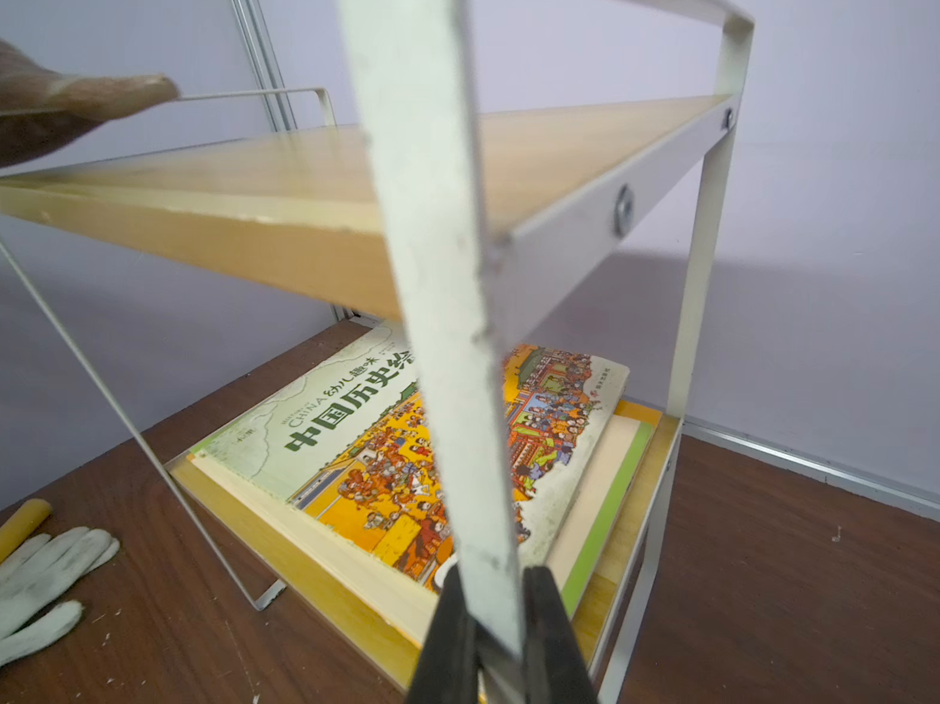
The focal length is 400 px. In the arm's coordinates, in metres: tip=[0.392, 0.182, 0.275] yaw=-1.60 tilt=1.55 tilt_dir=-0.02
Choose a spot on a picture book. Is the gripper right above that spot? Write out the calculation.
Picture book: at (403, 446)
Where the gripper would land: below the picture
Gap right in the picture ≈ -0.057 m
Gap up in the picture ≈ 0.141 m
Picture right, in the arm's axes = (cos(yaw), sin(yaw)) = (cos(-1.60), sin(-1.60)) = (-0.029, -1.000)
Picture up, in the arm's axes = (-sin(yaw), cos(yaw)) = (1.000, -0.029)
Move = gap right · picture right + gap up · picture up = -0.057 · (-0.029, -1.000) + 0.141 · (1.000, -0.029) = (0.143, 0.053) m
Goal = tip + move = (0.392, 0.182) + (0.143, 0.053) = (0.535, 0.235) m
Distance to move = √(0.143² + 0.053²) = 0.153 m
Lined up (within 0.02 m)? 0.153 ≥ 0.02, so no
